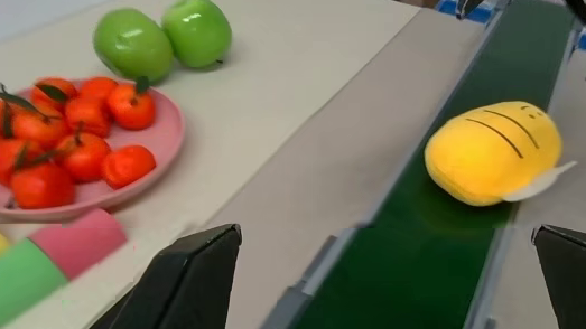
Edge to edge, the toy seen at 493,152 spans 2.5 in.
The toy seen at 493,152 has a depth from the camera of 11.0 in.
